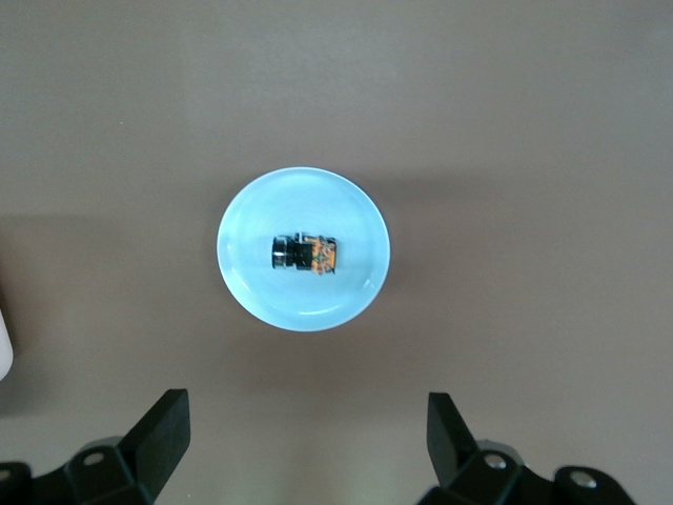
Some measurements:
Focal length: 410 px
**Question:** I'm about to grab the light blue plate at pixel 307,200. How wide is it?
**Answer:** Around 0.185 m

